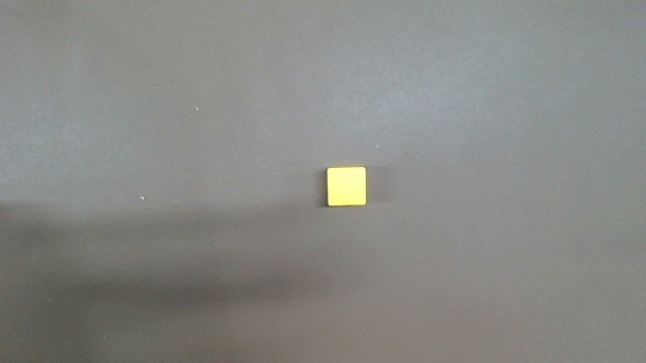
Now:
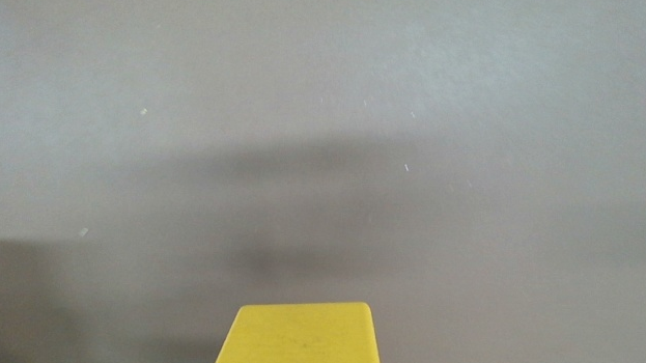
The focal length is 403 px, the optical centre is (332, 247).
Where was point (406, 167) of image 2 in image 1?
[380, 141]
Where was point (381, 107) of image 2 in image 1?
[362, 102]
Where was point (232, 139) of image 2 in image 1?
[263, 123]
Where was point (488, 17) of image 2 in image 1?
[426, 48]
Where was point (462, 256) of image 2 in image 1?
[418, 200]
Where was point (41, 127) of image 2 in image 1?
[122, 116]
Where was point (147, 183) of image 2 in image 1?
[199, 155]
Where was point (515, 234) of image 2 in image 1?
[450, 184]
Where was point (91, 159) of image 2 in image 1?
[158, 138]
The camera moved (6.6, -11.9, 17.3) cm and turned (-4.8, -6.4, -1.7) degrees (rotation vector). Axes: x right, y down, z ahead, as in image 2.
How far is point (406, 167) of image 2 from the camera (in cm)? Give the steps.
In image 1: (380, 141)
Lens distortion: small
With the camera's turn undone = (380, 141) rotated by (4.8, 6.4, 1.7) degrees = (432, 104)
Disparity in y = 104 − 167 = -63 px
Pixels from centre = 104 − 247 = -143 px
Depth = (focal length × move down − pixels from centre × move ahead) / disparity = (403 × (-11.9) − (-143) × 17.3) / (-63) = (-4795.7 − (-2473.9)) / (-63) = -2321.8 / (-63) = 36.9 cm
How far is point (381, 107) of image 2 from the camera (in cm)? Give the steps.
In image 1: (362, 102)
Lens distortion: small
With the camera's turn undone = (362, 102) rotated by (4.8, 6.4, 1.7) degrees = (415, 62)
Disparity in y = 62 − 107 = -45 px
Pixels from centre = 62 − 247 = -185 px
Depth = (focal length × move down − pixels from centre × move ahead) / disparity = (403 × (-11.9) − (-185) × 17.3) / (-45) = (-4795.7 − (-3200.5)) / (-45) = -1595.2 / (-45) = 35.4 cm
